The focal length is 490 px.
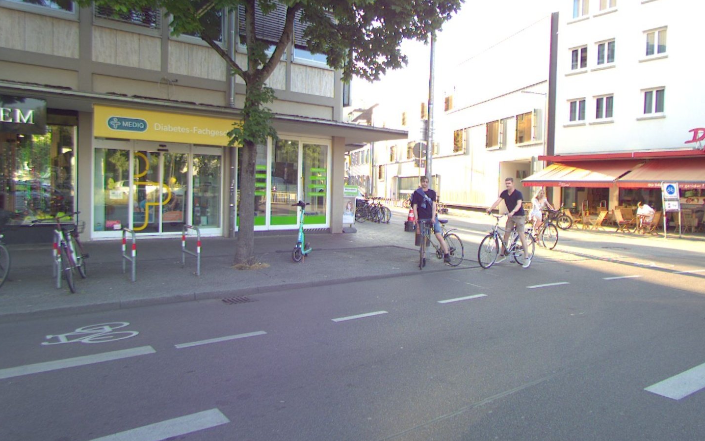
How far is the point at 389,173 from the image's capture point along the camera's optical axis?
193ft

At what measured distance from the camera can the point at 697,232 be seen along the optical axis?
20.3 metres

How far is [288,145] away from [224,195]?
546 cm

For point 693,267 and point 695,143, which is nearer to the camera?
point 693,267

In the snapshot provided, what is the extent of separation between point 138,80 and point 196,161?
2.49 m

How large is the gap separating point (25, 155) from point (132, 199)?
254 centimetres

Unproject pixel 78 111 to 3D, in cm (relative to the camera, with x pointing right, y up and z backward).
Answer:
(-643, 246, -1128)

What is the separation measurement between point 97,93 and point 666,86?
2509 cm

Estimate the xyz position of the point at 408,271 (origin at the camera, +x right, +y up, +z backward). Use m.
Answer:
(1.09, -0.95, -9.49)

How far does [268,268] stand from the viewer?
9.08 m

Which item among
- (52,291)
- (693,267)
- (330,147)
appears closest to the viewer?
(52,291)

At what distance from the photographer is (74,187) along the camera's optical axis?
11151mm

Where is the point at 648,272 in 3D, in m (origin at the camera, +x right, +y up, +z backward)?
(5.76, -0.97, -9.59)

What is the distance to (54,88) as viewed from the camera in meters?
9.34

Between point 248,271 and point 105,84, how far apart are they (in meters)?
6.50

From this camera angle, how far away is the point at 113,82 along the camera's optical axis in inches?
463

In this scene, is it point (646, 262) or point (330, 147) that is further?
point (330, 147)

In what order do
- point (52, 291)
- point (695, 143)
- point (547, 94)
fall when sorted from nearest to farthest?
point (52, 291), point (695, 143), point (547, 94)

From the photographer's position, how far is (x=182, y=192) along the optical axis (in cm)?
1333

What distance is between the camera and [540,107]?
97.0 feet

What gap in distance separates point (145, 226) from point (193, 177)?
1735 millimetres

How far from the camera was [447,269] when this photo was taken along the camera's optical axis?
9.87 m

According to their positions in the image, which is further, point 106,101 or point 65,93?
point 106,101
